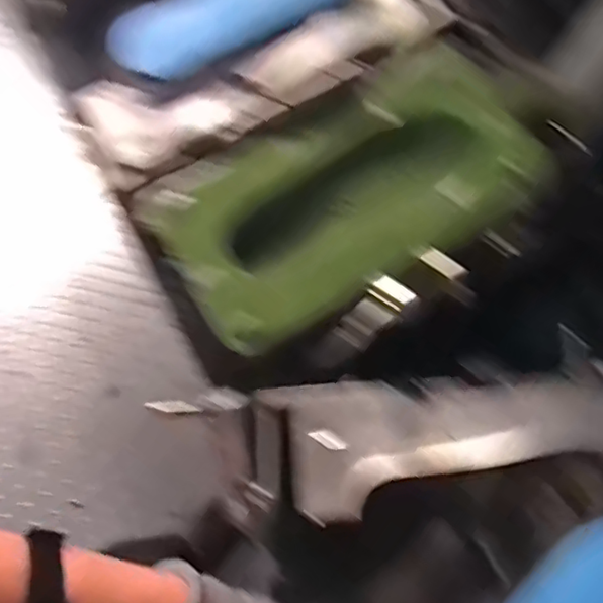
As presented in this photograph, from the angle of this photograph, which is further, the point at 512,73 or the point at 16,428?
the point at 16,428

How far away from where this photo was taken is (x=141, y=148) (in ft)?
1.886

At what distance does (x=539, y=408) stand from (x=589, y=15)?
2.741 feet

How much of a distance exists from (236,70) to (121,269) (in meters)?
0.908

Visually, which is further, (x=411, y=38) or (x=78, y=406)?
(x=78, y=406)

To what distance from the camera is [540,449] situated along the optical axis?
0.500 meters

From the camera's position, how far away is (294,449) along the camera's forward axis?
51.3cm

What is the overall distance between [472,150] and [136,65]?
0.323 m

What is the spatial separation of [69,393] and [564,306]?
1.054m

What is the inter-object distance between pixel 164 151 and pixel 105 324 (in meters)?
0.863

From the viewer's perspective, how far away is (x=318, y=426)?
0.518 meters

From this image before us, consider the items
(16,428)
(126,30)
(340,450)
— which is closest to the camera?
(340,450)

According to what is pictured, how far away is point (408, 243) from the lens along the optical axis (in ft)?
1.889

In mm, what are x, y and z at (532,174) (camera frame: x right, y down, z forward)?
(228, -125, 608)

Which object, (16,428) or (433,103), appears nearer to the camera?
(433,103)

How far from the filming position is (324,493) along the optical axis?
502 millimetres

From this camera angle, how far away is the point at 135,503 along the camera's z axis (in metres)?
1.368

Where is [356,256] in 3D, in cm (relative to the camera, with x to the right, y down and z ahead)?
(5.1, -4.2, 57.5)

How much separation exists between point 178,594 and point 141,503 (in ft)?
3.457

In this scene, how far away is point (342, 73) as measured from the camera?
1.924ft

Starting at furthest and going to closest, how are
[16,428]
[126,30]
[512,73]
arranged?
[16,428], [512,73], [126,30]

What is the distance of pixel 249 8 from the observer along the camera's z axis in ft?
1.905

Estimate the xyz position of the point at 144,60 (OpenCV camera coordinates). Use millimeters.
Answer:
(-146, -224, 573)
